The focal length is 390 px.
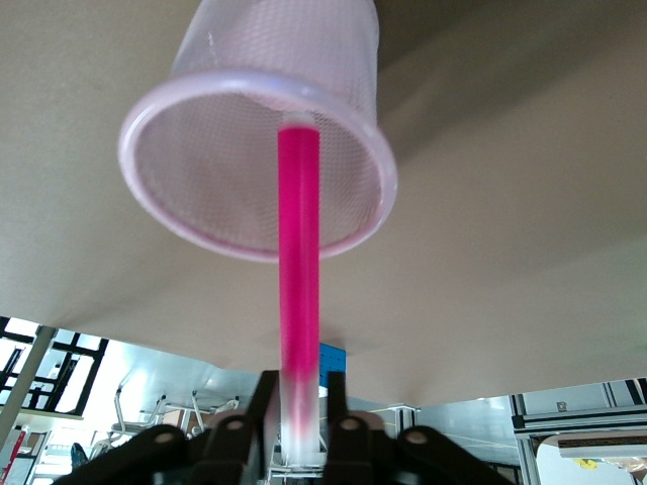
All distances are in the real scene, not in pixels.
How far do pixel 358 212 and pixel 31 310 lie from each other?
517mm

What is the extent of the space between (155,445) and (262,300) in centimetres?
33.1

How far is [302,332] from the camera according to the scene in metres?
0.135

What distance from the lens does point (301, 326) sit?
5.31 inches

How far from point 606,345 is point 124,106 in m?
0.607

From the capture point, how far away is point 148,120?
10.7cm

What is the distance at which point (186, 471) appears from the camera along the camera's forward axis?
4.13 inches

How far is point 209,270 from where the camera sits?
37.9cm

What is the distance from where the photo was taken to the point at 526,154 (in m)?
0.235

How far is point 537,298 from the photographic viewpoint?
1.327 ft

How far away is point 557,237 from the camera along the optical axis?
1.015ft

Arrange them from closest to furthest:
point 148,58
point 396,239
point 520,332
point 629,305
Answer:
point 148,58 < point 396,239 < point 629,305 < point 520,332

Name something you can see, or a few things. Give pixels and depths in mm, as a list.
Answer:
- pale pink cup [192,172]: 156 mm
- pink marker [301,264]: 130 mm

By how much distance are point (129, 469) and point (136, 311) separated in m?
0.426

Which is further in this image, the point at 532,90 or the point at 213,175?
the point at 532,90

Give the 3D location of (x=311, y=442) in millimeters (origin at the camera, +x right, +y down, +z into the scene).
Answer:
(-6, 73, 145)

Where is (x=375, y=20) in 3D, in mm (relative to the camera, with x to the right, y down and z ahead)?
(20, -93, 160)

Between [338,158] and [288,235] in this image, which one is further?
[338,158]
